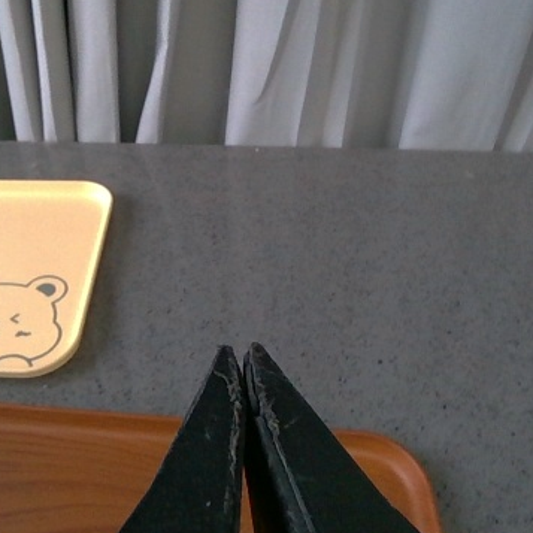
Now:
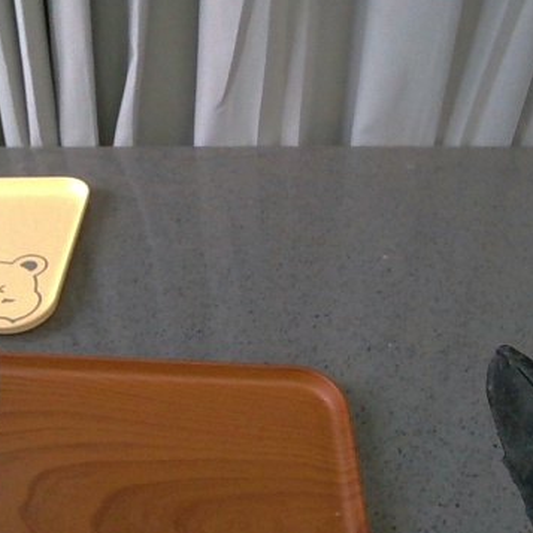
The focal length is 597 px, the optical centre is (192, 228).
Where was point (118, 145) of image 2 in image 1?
[142, 142]
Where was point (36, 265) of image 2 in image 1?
[55, 288]
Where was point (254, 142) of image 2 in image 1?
[293, 142]
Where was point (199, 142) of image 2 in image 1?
[231, 140]
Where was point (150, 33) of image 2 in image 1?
[182, 19]
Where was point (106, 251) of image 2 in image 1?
[134, 273]
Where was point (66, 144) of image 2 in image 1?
[84, 138]
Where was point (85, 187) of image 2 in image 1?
[108, 193]
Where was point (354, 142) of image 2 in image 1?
[404, 144]
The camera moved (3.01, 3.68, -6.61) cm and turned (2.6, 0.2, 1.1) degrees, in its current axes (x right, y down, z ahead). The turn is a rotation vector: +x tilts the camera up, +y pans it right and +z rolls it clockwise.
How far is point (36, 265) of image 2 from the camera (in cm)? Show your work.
Same point in image 1: (55, 288)
Lens distortion: small
With the camera's turn undone = (55, 288) rotated by (-2.6, -0.2, -1.1) degrees = (53, 318)
Parallax in y = 318 - 265 = 53 px
Pixels from centre = 318 - 228 = 90 px
Depth = (focal length * move down - pixels from centre * move ahead) / parallax = (597 * 3.68 - 90 * (-6.61)) / 53 = (2196.96 - (-594.9)) / 53 = 2791.86 / 53 = 52.7 cm
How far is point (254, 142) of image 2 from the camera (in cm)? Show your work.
Same point in image 1: (293, 142)
Lens distortion: small
With the camera's turn undone = (293, 142) rotated by (-2.6, -0.2, -1.1) degrees = (289, 168)
Parallax in x = 289 - 254 = 35 px
Pixels from centre = 289 - 192 = 97 px
Depth = (focal length * move right - pixels from centre * move ahead) / parallax = (597 * 3.01 - 97 * (-6.61)) / 35 = (1796.97 - (-641.17)) / 35 = 2438.14 / 35 = 69.7 cm
